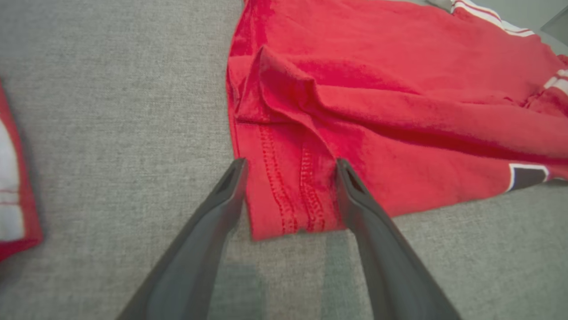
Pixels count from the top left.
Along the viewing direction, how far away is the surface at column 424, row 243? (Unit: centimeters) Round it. 11 cm
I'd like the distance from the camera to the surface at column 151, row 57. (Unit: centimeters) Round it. 12 cm
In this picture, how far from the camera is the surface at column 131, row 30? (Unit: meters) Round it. 0.13 m
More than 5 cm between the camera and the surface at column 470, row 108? Yes
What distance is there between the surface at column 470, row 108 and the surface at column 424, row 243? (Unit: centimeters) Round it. 8 cm
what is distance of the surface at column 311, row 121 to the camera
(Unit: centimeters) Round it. 11 cm
